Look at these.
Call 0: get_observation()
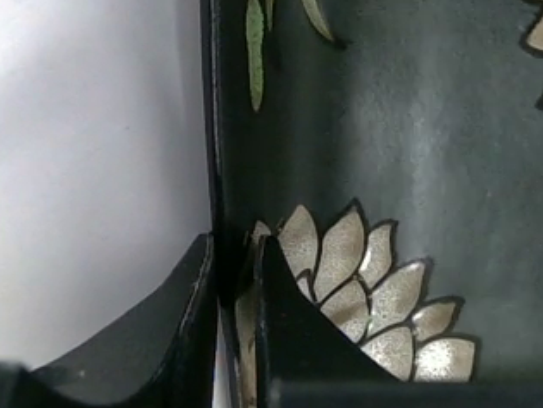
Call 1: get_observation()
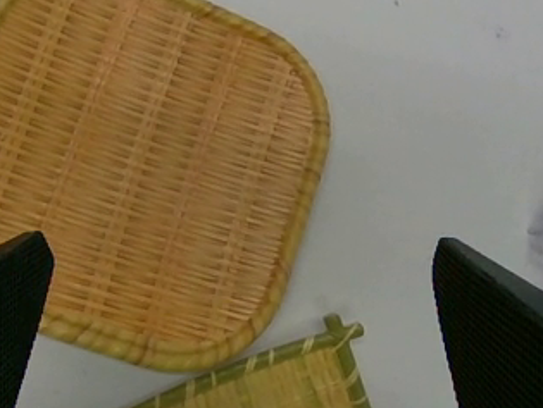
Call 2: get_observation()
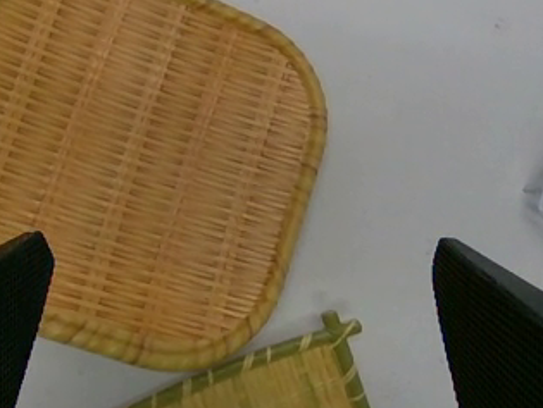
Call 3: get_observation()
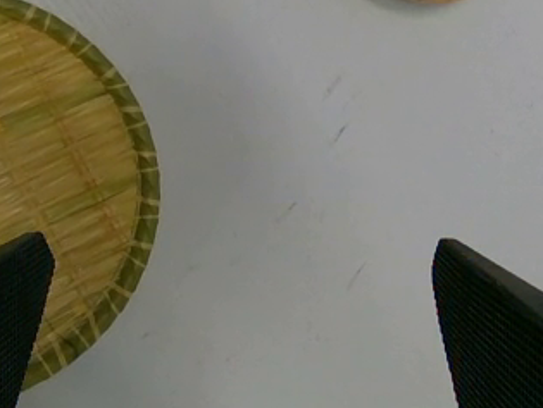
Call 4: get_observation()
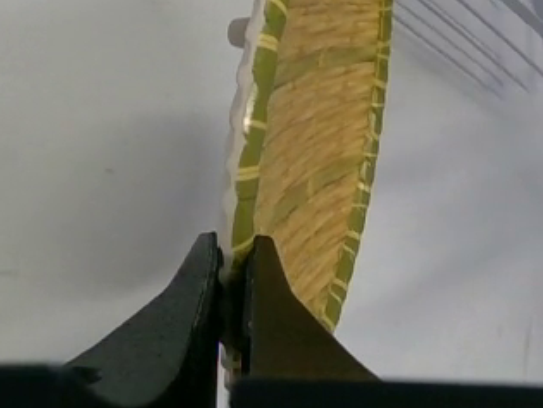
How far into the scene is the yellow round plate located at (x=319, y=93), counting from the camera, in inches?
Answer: about 9.2 inches
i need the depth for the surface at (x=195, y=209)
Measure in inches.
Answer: about 15.5 inches
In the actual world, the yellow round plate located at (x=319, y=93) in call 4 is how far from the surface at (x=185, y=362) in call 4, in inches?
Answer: about 6.5 inches
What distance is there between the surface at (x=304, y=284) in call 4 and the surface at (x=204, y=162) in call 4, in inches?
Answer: about 7.1 inches
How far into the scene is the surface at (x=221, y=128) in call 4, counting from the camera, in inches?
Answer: about 16.5 inches
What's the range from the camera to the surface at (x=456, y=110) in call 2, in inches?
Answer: about 17.3 inches
